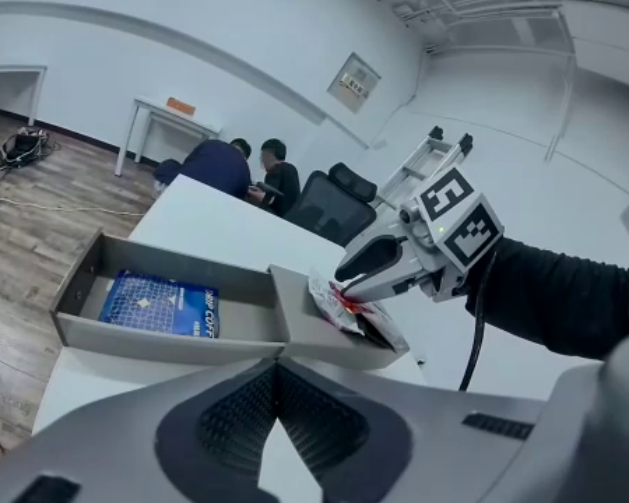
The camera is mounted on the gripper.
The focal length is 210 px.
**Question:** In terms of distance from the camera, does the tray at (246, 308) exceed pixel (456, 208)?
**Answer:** yes

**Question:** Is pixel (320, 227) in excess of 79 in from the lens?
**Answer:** no

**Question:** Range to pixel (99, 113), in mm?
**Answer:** 1347

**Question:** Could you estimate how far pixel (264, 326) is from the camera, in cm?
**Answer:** 26.8

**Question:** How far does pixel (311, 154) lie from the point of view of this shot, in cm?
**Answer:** 247.2

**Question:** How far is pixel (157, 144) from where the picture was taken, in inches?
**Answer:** 71.8

